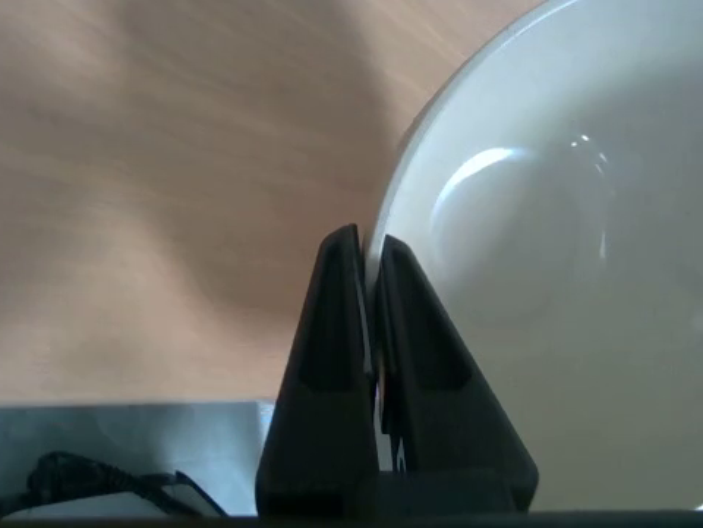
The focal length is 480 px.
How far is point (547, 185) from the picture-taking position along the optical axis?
18.5cm

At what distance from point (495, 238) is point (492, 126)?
4.2cm

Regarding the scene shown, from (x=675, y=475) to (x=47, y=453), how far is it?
849 mm

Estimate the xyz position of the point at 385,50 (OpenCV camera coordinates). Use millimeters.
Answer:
(13, -81, 184)

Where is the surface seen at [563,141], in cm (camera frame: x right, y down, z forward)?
(7.8, -4.5, 17.9)

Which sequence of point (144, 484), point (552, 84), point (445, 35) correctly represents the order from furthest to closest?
point (144, 484)
point (445, 35)
point (552, 84)

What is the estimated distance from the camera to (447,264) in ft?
0.577

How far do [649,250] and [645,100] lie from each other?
0.059 m

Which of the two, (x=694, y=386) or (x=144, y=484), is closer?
(x=694, y=386)

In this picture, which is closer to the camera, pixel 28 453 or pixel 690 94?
pixel 690 94

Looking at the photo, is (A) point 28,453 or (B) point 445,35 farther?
(A) point 28,453

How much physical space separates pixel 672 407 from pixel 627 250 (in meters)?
0.062

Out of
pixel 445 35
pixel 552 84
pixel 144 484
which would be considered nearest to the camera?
pixel 552 84

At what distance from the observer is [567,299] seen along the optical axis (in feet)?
0.645

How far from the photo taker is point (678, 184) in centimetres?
18.3

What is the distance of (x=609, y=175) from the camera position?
0.612 ft

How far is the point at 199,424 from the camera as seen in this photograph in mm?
921

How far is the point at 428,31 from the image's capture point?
20.4 centimetres

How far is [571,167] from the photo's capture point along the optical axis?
18.4 centimetres

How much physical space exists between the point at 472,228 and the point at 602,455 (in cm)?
9.7

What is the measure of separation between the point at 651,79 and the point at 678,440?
5.10 inches

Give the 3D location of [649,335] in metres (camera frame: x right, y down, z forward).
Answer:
(0.119, 0.028, 0.194)

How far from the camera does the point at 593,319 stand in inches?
7.76
